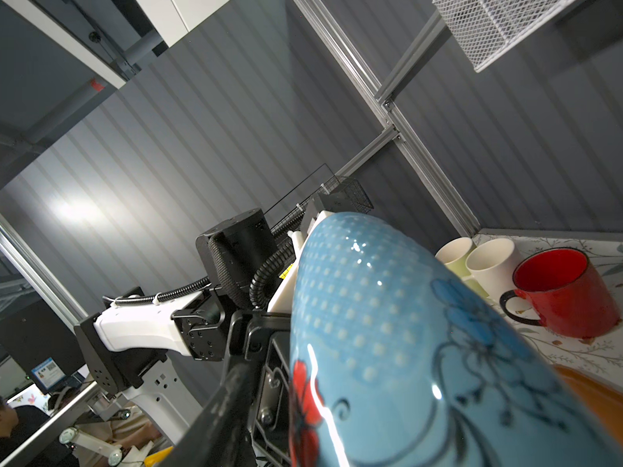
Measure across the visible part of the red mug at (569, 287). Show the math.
True span: about 10.9 cm
Opposite edges: (551, 330), (584, 254)
Span in the image = sqrt((584 - 551)^2 + (330 - 254)^2) = 83 px
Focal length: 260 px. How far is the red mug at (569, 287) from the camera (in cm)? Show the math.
Depth = focal length * true span / span in the image = 260 * 10.9 / 83 = 34.1 cm
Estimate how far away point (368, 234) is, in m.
0.10
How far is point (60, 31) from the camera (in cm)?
154.0
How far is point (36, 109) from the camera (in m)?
2.14
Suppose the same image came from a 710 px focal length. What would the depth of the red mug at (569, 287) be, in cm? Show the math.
Depth = focal length * true span / span in the image = 710 * 10.9 / 83 = 93.2 cm
